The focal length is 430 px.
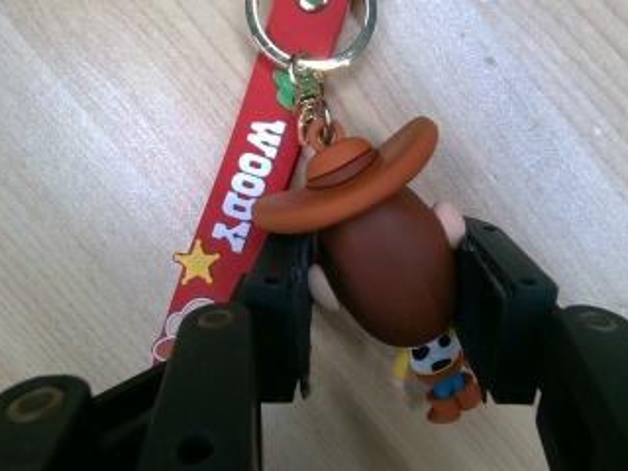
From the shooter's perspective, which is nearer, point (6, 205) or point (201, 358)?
point (201, 358)

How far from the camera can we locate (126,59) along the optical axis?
4.30 inches

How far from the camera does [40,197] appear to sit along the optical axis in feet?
0.374

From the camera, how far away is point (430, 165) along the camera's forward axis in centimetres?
10.6

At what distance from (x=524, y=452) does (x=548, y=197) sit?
69 millimetres

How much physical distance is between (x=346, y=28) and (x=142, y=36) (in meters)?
0.051

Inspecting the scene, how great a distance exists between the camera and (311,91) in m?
0.084

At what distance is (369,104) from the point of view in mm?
106

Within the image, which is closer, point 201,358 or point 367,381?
point 201,358

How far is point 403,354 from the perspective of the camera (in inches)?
3.70

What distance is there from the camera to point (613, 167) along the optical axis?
10.2 centimetres

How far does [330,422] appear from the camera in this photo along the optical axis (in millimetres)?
113

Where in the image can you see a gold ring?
[311, 34]

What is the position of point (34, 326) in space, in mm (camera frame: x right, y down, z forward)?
(-73, 24, 117)

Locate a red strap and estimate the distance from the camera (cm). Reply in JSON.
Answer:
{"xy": [246, 187], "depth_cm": 10.6}

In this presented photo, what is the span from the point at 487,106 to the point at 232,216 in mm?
69

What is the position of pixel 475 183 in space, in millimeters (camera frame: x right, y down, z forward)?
(41, -13, 105)
